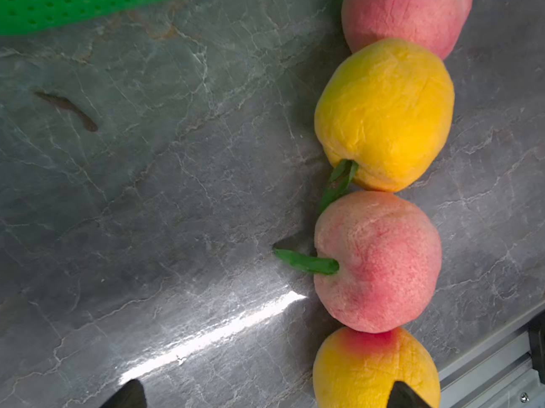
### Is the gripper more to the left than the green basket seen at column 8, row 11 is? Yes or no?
no

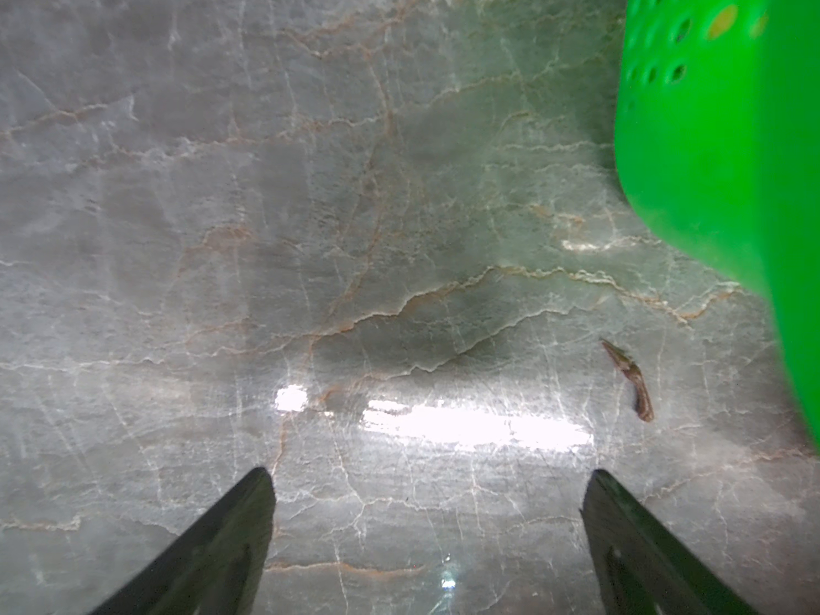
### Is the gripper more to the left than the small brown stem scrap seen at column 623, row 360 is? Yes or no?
yes

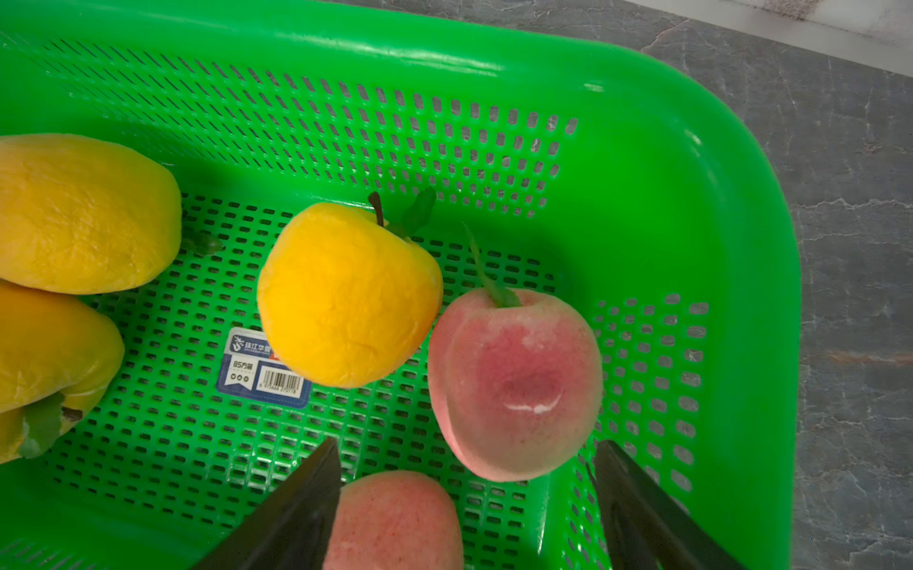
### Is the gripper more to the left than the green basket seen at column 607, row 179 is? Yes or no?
yes

